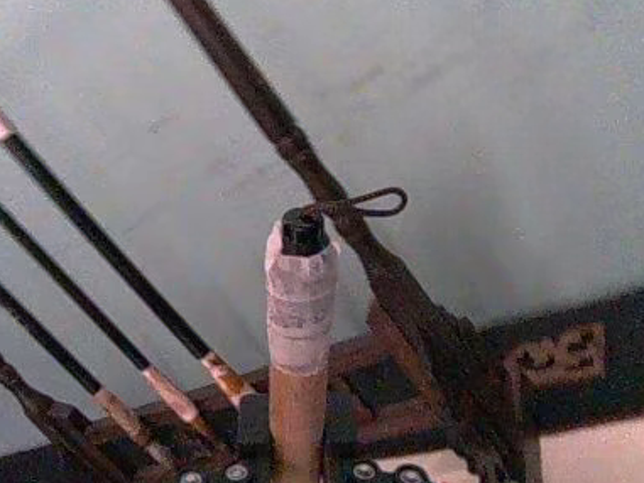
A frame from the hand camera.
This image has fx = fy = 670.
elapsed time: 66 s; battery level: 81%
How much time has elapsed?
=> 66 seconds have elapsed.
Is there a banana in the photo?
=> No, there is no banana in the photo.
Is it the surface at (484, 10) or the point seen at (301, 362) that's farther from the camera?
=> surface at (484, 10)
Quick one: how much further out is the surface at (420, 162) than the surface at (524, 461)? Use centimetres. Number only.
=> 5.7
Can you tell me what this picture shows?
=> A wooden rod with pale wrapping and a black tip with a cord loop stands upright in front of several dark, slanted rods and a pale surface.
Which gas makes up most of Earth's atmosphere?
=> Nitrogen
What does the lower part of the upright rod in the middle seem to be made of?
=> Light brown wood
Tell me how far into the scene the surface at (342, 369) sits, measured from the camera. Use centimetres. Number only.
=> 31.8
